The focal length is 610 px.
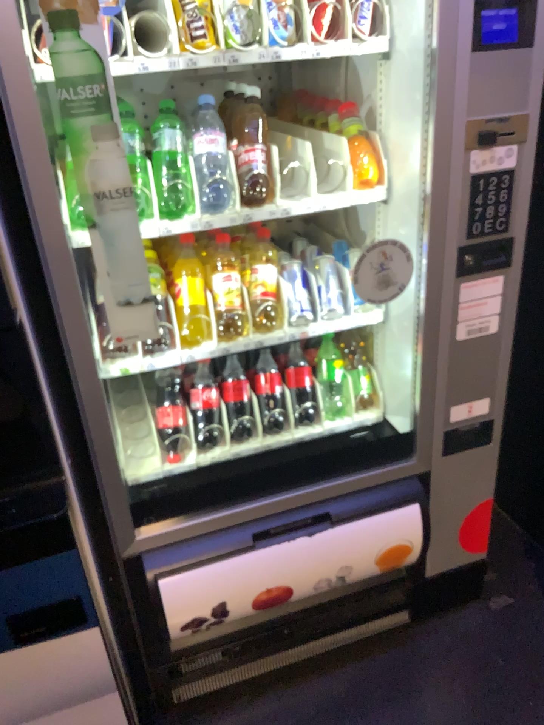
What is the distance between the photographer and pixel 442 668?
1.49 metres

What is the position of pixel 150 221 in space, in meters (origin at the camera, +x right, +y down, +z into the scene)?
(-0.23, -0.26, 1.19)

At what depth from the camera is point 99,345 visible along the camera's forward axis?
1.15 meters

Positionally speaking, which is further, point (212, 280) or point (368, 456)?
point (368, 456)

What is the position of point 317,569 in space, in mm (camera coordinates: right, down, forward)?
(98, 452, 1291)

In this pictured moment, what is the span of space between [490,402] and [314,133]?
0.70 meters

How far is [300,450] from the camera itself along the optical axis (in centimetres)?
142

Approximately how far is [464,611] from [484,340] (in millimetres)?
804

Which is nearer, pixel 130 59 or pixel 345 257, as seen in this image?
pixel 130 59

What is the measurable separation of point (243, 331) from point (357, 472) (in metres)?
0.39

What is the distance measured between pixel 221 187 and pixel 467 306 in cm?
55

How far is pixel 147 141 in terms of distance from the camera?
1196 millimetres

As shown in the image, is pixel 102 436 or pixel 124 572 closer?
pixel 102 436

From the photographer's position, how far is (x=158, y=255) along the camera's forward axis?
4.48 feet

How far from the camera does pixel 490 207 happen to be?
1.13m

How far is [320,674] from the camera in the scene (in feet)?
4.96

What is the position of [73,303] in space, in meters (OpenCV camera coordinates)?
(-0.31, -0.08, 0.97)

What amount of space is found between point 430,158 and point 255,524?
0.78m

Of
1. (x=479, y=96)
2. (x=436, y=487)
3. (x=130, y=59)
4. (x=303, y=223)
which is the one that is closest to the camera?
(x=130, y=59)

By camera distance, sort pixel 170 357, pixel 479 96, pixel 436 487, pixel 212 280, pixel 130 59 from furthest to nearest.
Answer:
pixel 436 487 → pixel 212 280 → pixel 170 357 → pixel 479 96 → pixel 130 59

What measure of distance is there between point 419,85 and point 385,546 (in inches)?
36.8

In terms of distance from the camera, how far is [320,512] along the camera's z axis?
130cm

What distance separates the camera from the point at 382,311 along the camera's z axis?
1.37 m
